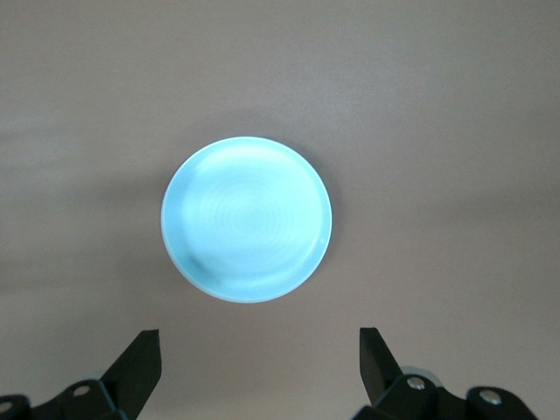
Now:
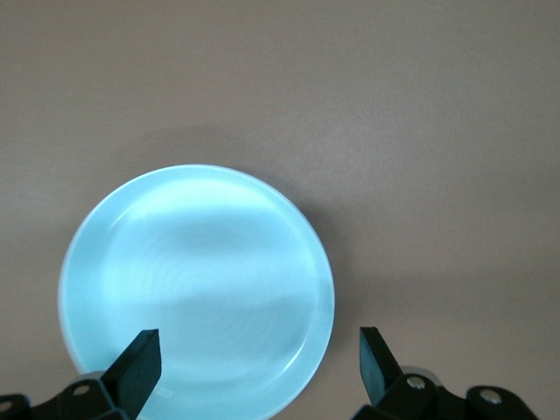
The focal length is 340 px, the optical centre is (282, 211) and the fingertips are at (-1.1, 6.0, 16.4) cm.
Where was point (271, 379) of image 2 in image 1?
[291, 269]
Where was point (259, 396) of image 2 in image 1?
[284, 280]
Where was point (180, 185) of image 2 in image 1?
[233, 149]
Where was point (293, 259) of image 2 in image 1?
[306, 195]
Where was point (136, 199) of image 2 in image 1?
[204, 160]
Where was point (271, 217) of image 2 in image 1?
[292, 169]
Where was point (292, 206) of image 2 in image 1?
[306, 161]
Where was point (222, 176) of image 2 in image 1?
[259, 143]
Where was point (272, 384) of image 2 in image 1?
[292, 272]
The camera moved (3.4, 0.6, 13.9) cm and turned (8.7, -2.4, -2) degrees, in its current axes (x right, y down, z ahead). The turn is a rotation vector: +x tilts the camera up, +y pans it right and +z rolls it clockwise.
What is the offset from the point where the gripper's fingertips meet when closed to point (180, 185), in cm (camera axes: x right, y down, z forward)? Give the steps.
In image 1: (233, 149)
Lens distortion: small
Corrected for the turn = (233, 149) rotated by (-8.7, 2.4, 2) degrees = (249, 200)
Disparity in x = 249 - 180 = 69 px
Pixels from centre = 249 - 282 = -33 px
Depth = (focal length * move right - pixels from centre * move ahead) / disparity = (340 * 3.4 - (-33) * 13.9) / 69 = (1156 - (-458.7)) / 69 = 1614.7 / 69 = 23.4 cm
Right of the camera = (x - centre x) * depth / focal length = (180 - 282) * 23.4 / 340 = -7.0 cm
Down from the camera = (y - centre y) * depth / focal length = (185 - 211) * 23.4 / 340 = -1.8 cm
Offset = (right, down, depth) - fingertips = (-7.0, -1.8, 23.4) - (-1.1, 6.0, 16.4) = (-5.9, -7.8, 7.0) cm
Between the fingers? no
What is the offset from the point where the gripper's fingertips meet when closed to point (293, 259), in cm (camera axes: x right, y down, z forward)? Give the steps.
In image 1: (306, 195)
Lens distortion: small
Corrected for the turn = (306, 195) rotated by (-8.7, 2.4, 2) degrees = (320, 248)
Disparity in x = 320 - 293 = 27 px
Pixels from centre = 320 - 282 = 38 px
Depth = (focal length * move right - pixels from centre * move ahead) / disparity = (340 * 3.4 - 38 * 13.9) / 27 = (1156 - 528.2) / 27 = 627.8 / 27 = 23.3 cm
Right of the camera = (x - centre x) * depth / focal length = (293 - 282) * 23.3 / 340 = 0.8 cm
Down from the camera = (y - centre y) * depth / focal length = (259 - 211) * 23.3 / 340 = 3.3 cm
Offset = (right, down, depth) - fingertips = (0.8, 3.3, 23.3) - (-1.1, 6.0, 16.4) = (1.9, -2.7, 6.9) cm
Between the fingers? no
